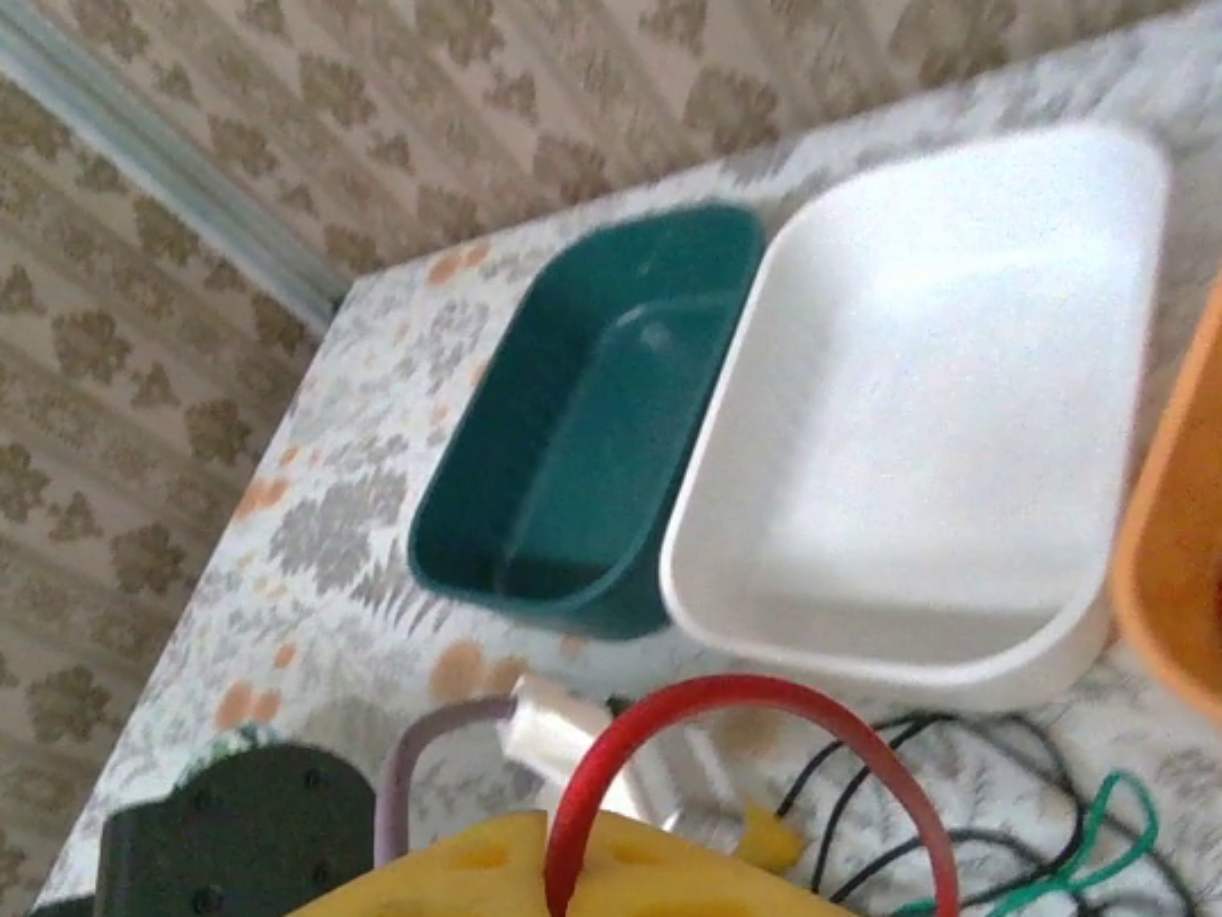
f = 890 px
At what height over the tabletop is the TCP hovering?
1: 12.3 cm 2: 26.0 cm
2: 26.0 cm
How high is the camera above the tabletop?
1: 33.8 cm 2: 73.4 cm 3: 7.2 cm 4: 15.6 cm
1: 33.8 cm
